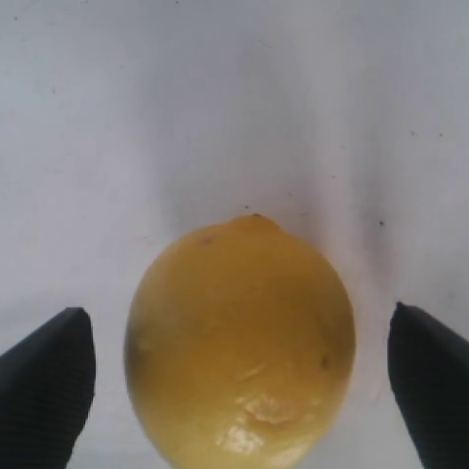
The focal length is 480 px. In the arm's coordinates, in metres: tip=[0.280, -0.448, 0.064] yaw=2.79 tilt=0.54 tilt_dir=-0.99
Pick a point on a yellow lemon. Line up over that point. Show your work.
Yellow lemon: pixel (242, 342)
Going straight down, the gripper lands at: (241, 341)
Error right in the picture ≈ 0.012 m
Error up in the picture ≈ 0.009 m
Picture right, in the arm's axes = (cos(yaw), sin(yaw)) = (cos(2.79), sin(2.79)) = (-0.939, 0.344)
Picture up, in the arm's axes = (-sin(yaw), cos(yaw)) = (-0.344, -0.939)
Move = error right · picture right + error up · picture up = 0.012 · (-0.939, 0.344) + 0.009 · (-0.344, -0.939) = (-0.014, -0.004) m
Target = tip + move = (0.280, -0.448) + (-0.014, -0.004) = (0.266, -0.452) m
Distance to move = √((-0.014)² + (-0.004)²) = 0.015 m
Lined up before the move (within 0.02 m)? 0.015 < 0.02, so yes
